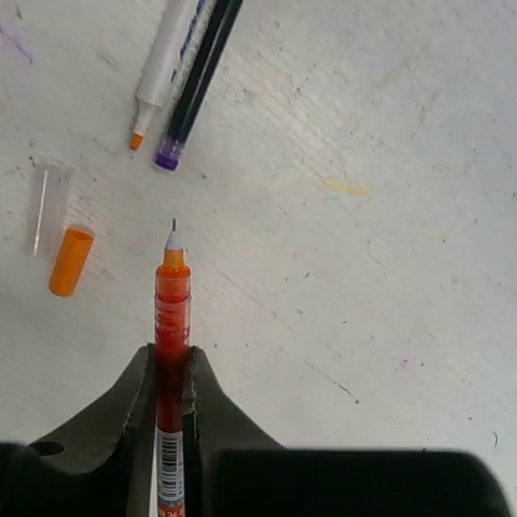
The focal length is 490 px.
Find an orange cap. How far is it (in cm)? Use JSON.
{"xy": [70, 260], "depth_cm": 22.1}
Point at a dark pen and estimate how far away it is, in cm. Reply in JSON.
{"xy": [199, 75], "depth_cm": 19.5}
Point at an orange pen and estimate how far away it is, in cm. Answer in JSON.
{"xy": [172, 293], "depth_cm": 13.3}
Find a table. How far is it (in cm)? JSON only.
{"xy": [393, 187], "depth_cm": 22.7}
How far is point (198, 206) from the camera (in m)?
0.224
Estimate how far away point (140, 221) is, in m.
0.225
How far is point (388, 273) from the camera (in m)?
0.245
